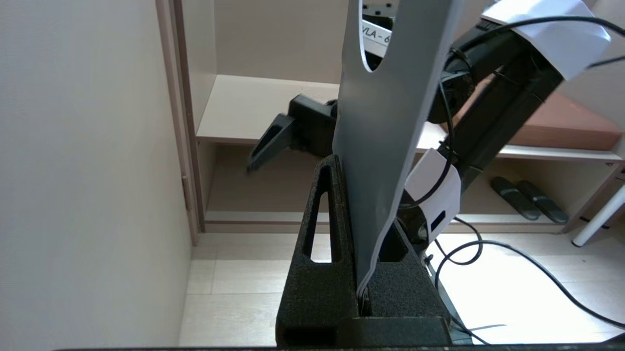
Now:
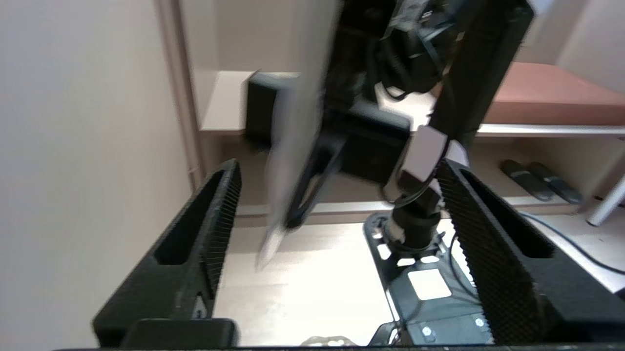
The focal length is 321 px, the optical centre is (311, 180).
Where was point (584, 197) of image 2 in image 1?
[570, 217]
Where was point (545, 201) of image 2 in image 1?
[532, 220]
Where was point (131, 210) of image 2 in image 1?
[122, 224]
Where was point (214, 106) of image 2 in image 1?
[209, 110]
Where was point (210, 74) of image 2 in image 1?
[207, 78]
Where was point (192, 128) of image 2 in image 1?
[187, 134]
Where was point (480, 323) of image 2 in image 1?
out of view
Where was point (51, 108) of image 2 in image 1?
[45, 131]
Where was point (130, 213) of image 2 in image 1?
[121, 226]
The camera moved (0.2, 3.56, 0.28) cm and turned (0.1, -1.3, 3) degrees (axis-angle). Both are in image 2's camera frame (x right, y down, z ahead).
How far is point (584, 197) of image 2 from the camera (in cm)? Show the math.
Match in image 1: (570, 217)
Lens distortion: small
Corrected for the turn = (570, 217) rotated by (-0.1, 1.3, -3) degrees = (584, 204)
Shift in y = 204 - 197 = 7 px, too small to triangulate
Depth by eye ~ 132.6 cm
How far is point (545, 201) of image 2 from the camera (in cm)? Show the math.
Match in image 1: (532, 220)
Lens distortion: small
Corrected for the turn = (532, 220) rotated by (-0.1, 1.3, -3) degrees = (545, 209)
Shift in y = 209 - 201 = 8 px, too small to triangulate
Depth by eye ~ 132.0 cm
